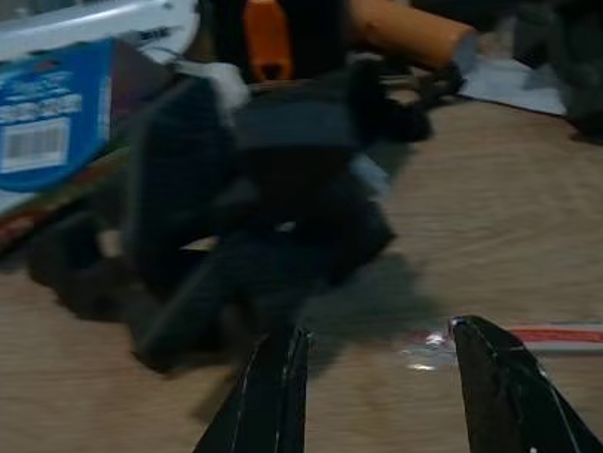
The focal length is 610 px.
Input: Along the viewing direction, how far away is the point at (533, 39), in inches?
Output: 12.5 inches
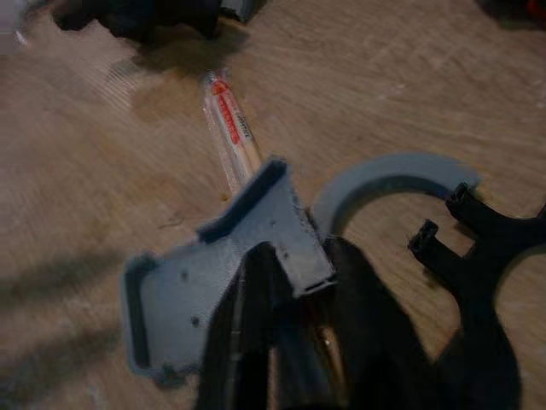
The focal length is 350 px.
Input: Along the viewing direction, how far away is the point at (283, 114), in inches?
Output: 7.4 inches
